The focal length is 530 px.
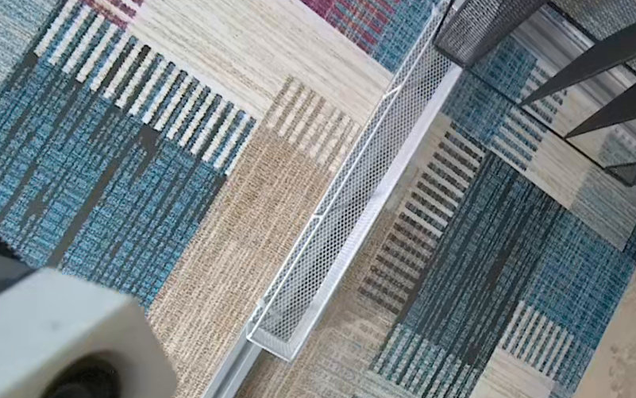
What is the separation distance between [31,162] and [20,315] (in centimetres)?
62.8

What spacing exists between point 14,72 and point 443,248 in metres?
0.486

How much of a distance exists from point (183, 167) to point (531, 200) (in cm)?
43.5

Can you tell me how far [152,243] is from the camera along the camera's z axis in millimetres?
689

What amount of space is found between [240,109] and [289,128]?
0.184ft

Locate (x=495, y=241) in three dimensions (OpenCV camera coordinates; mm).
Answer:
(240, 51, 705)

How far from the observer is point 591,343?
2.311ft

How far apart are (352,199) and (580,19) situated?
35.7 centimetres

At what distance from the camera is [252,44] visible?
0.707m

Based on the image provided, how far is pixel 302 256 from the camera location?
0.651 m

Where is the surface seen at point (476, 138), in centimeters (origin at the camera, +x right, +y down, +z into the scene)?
(21.4, -7.8, 71.2)

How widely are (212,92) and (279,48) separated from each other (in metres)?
0.091

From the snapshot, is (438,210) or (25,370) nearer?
(25,370)

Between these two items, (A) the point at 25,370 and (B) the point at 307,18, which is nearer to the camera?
(A) the point at 25,370

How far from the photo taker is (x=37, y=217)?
2.246ft

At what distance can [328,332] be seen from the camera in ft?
2.272

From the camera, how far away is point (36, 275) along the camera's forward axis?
114 mm

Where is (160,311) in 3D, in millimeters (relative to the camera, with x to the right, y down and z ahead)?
(-167, 124, 685)

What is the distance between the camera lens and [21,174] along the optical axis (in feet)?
2.251

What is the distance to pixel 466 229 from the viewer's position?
27.77 inches
